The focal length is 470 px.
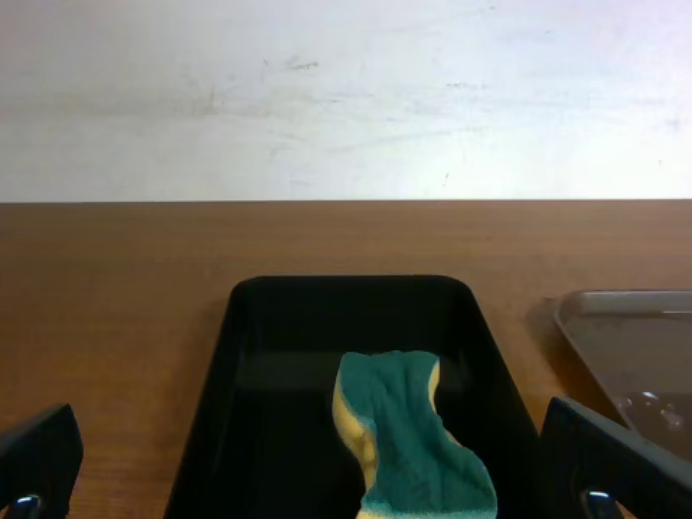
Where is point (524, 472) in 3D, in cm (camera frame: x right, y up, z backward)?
(9.5, -11.4, -25.5)

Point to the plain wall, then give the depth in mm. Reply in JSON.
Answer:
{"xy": [313, 87], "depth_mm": 564}

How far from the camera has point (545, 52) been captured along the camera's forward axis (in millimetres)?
552

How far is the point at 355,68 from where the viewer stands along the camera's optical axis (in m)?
0.555

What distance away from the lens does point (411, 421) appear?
26.7cm

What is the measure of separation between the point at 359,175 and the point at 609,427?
55.5 centimetres

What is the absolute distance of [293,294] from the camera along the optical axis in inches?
14.73

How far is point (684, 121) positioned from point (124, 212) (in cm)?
71.4

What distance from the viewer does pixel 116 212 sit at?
602 mm

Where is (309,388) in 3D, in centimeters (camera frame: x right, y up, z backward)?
(-2.7, -9.3, -33.5)

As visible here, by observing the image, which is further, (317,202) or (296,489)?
(317,202)

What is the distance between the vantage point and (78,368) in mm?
347

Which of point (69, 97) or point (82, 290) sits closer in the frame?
point (82, 290)

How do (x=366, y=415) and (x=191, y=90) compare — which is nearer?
(x=366, y=415)

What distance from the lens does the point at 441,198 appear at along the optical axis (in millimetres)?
639

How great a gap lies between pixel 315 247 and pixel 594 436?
449mm

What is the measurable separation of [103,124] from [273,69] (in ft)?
0.762

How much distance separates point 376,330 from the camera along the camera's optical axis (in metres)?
0.388
